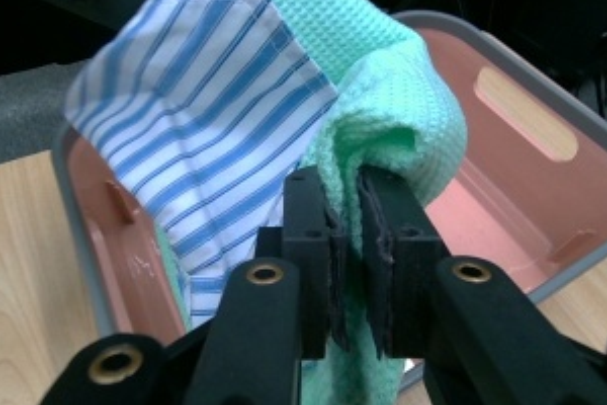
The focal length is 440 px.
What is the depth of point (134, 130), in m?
0.142
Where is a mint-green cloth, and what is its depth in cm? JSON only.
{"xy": [393, 128], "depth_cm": 9.0}
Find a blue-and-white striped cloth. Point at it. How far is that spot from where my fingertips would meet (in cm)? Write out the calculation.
Where the fingertips would meet: pixel (337, 197), depth ≈ 11.2 cm
Blue-and-white striped cloth: pixel (201, 98), depth ≈ 14.1 cm
Ahead = object depth − fingertip depth = 14.1 − 11.2 = 2.9 cm
Right of the fingertips ≈ -4.1 cm
Down from the fingertips ≈ -3.0 cm
Distance = √(ahead² + right² + down²) = √(2.9² + (-4.1)² + (-3.0)²) = 5.8 cm
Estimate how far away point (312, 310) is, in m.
0.072
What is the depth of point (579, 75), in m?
1.416
